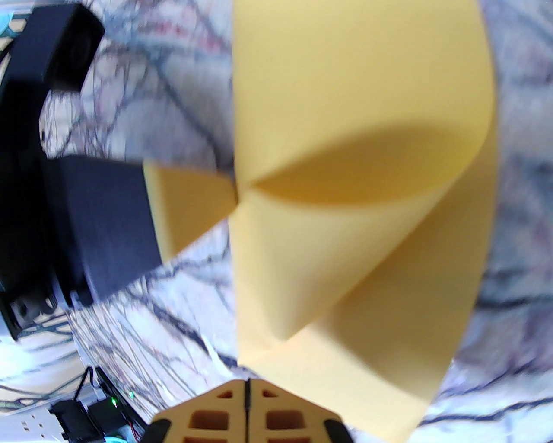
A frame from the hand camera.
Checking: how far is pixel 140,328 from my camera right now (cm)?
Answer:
About 22.8 cm from the camera.
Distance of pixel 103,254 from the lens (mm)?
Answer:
About 93 mm from the camera.
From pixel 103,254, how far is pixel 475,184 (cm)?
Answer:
I get 12.2 cm.
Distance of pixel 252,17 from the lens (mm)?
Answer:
Pixel 252,17 sits about 97 mm away.
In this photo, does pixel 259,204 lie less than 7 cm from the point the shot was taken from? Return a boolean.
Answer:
False
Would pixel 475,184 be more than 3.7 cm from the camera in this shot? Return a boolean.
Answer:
True
